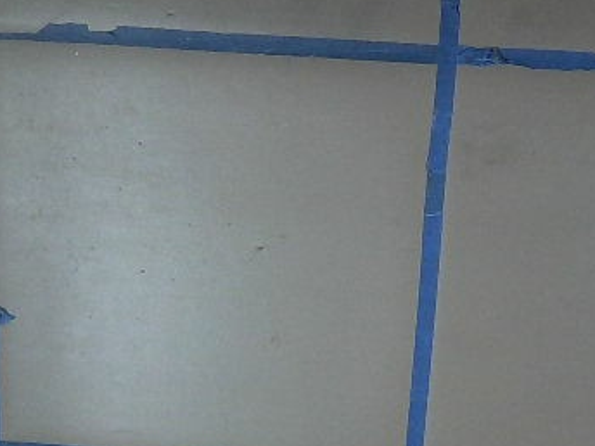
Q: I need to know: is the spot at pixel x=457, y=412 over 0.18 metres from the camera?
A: Yes.
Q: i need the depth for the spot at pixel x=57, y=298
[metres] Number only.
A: 0.461
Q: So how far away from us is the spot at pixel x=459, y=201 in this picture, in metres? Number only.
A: 0.424
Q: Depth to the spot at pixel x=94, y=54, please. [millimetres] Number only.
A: 436
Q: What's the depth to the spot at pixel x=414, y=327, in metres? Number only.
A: 0.438
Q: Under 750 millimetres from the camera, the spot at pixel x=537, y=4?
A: Yes.
